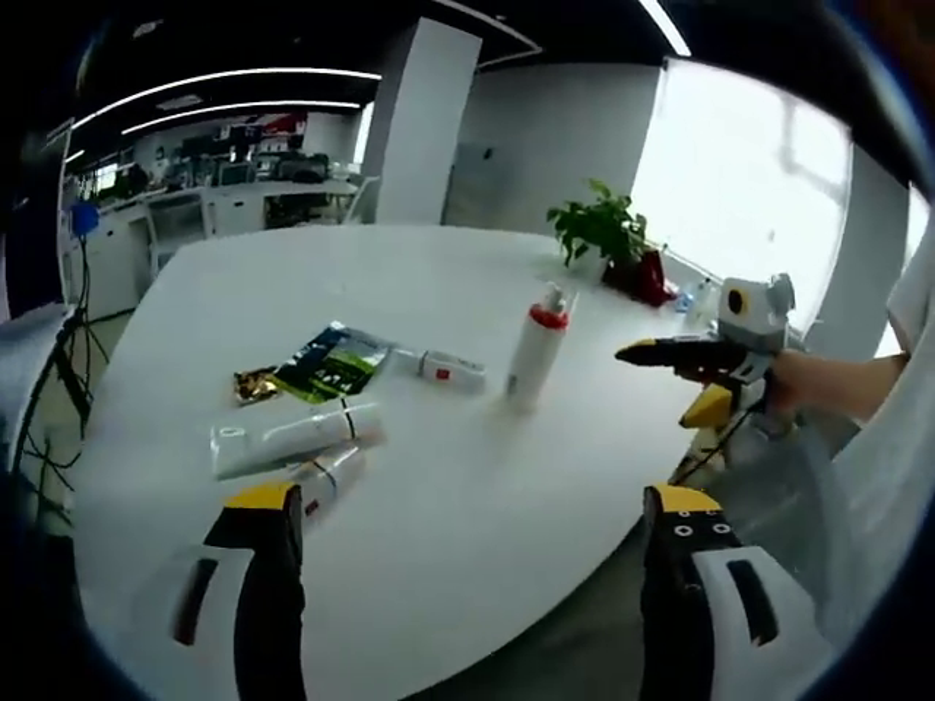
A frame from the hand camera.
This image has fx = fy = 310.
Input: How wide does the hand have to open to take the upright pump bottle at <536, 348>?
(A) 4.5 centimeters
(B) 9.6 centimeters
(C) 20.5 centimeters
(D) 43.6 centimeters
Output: A
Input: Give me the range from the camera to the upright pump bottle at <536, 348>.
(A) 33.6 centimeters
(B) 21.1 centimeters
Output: A
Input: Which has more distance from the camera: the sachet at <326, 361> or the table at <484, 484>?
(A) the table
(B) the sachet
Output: B
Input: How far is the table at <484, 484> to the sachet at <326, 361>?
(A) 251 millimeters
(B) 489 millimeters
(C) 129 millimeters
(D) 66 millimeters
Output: A
